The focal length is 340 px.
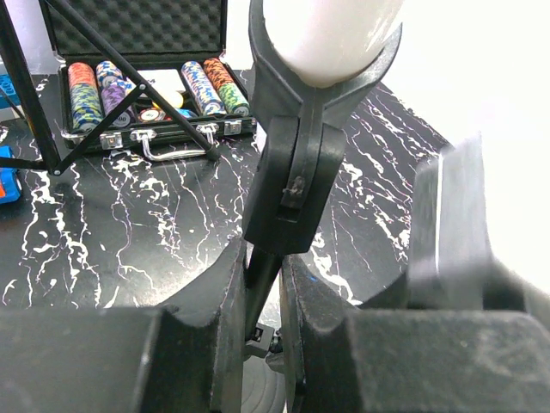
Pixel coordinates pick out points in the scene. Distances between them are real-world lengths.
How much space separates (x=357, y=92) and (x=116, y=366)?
0.086 meters

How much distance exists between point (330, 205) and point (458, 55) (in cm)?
43.8

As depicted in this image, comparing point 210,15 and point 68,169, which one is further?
point 210,15

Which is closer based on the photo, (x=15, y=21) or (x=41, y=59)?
(x=15, y=21)

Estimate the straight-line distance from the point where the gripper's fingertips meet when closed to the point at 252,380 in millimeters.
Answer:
219

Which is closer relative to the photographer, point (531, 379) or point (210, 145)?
point (531, 379)

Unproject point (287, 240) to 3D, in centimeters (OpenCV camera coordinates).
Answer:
(0.6, 0.9, 10.1)

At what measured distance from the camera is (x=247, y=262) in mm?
124

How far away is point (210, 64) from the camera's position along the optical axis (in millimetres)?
633

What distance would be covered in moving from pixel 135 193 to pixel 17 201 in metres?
0.136

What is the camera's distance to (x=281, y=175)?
88mm

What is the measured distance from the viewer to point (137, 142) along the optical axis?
48.7cm

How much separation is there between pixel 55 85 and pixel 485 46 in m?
0.769

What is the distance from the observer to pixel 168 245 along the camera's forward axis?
0.401 meters

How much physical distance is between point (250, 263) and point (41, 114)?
372 mm

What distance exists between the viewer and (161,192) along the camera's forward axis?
45.5 centimetres

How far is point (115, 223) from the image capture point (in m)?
0.409

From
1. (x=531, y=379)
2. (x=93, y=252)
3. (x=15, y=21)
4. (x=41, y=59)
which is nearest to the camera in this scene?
(x=531, y=379)

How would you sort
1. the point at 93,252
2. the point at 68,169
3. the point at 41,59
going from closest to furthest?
the point at 93,252 → the point at 68,169 → the point at 41,59

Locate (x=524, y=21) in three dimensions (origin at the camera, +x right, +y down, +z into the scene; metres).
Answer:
(0.415, -0.304, 0.540)

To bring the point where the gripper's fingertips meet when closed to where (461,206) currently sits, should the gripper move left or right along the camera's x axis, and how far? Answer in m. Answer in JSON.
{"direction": "right", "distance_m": 0.041}

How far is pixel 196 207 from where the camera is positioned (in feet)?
1.466

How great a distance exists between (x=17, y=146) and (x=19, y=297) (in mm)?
246

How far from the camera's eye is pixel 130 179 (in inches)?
18.17

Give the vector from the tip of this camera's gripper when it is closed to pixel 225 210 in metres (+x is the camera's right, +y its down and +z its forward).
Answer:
(-0.056, -0.017, 0.303)

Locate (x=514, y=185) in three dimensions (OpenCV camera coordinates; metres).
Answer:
(0.045, -0.004, 0.061)

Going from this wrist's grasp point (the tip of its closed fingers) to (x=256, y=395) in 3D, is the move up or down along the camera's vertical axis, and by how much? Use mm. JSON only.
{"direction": "down", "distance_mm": 153}
